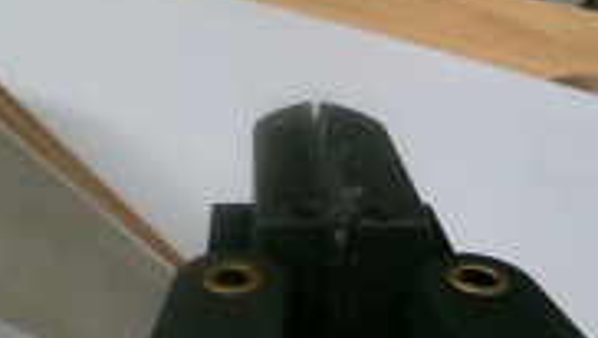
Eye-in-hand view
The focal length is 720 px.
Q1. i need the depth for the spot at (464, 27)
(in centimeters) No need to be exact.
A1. 42

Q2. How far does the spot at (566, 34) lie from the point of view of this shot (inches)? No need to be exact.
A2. 16

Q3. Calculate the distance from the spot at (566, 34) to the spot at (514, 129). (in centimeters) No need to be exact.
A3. 11

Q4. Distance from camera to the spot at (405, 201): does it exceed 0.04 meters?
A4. yes

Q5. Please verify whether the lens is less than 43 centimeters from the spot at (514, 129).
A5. yes

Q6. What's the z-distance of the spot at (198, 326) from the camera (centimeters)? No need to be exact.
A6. 6

